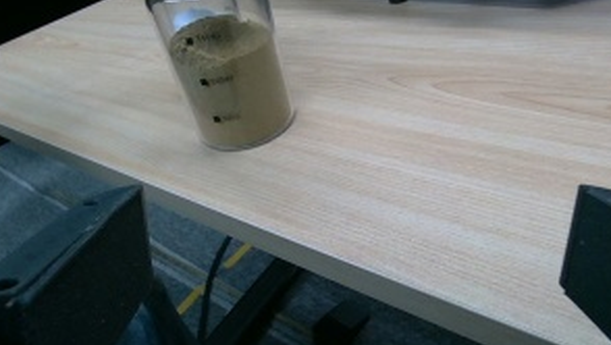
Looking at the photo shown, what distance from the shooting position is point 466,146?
0.18m

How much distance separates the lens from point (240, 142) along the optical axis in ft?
0.69

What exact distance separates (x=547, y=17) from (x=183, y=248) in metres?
0.84

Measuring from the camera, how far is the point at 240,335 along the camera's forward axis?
0.71 meters

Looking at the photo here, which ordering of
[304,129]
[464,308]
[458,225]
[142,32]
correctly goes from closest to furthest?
1. [464,308]
2. [458,225]
3. [304,129]
4. [142,32]

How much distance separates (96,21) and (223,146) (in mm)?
369

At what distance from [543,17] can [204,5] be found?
0.20 meters

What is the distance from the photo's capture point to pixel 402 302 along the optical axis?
13.9 centimetres

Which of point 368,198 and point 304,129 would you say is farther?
point 304,129

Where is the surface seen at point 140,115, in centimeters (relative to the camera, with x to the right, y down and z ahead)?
(-9.9, -3.4, 27.2)

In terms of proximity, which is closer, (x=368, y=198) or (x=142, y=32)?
(x=368, y=198)

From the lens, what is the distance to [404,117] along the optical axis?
0.21 m

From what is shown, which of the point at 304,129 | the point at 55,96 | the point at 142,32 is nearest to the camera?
the point at 304,129

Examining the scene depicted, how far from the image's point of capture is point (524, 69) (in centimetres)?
22.1

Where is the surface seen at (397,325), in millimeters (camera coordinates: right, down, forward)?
(144, 238, 701)

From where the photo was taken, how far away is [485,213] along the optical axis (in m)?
0.15

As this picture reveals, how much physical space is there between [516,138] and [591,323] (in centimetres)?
8.5

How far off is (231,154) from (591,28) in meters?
0.20

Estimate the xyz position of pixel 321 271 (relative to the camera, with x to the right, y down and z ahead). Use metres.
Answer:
(0.006, 0.035, 0.158)

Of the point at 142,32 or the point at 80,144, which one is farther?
the point at 142,32

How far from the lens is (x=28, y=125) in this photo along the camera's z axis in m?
0.30

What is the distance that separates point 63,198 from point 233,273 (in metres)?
0.65

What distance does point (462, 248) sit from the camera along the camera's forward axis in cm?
14.1
